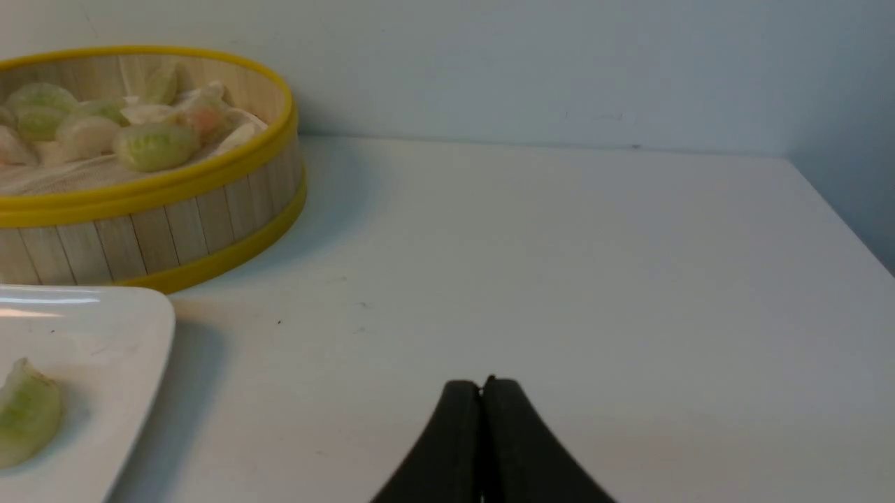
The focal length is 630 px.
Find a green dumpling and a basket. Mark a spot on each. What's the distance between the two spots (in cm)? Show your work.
Green dumpling: pixel (25, 413), depth ≈ 27.9 cm
Basket: pixel (175, 223), depth ≈ 36.9 cm
Offset across the image ≈ 9.2 cm
Depth offset = 36.9 - 27.9 = 9.0 cm
Straight-line distance = sqrt(offset across the image^2 + depth offset^2) = sqrt(9.2^2 + 9.0^2) = 12.9 cm
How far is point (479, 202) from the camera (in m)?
0.500
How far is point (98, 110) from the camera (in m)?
0.481
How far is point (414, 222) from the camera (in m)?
0.470
